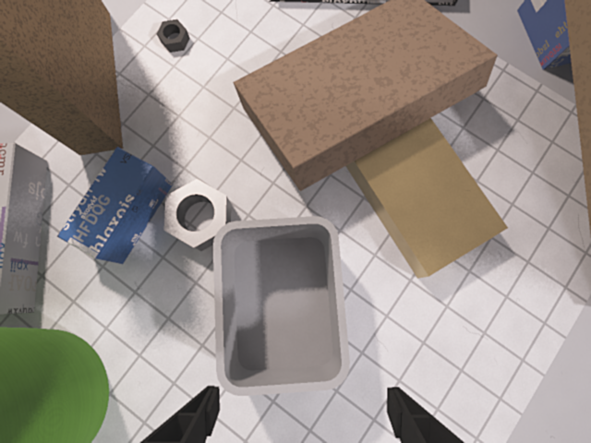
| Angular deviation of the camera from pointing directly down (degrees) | 11° |
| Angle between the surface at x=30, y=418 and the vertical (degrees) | 2° |
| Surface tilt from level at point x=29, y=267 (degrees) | 90° |
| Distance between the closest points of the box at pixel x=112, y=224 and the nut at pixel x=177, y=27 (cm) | 9.1 cm |
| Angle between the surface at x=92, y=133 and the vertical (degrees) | 0° |
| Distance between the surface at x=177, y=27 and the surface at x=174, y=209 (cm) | 14.2 cm |
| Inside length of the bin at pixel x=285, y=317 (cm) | 8.2 cm |
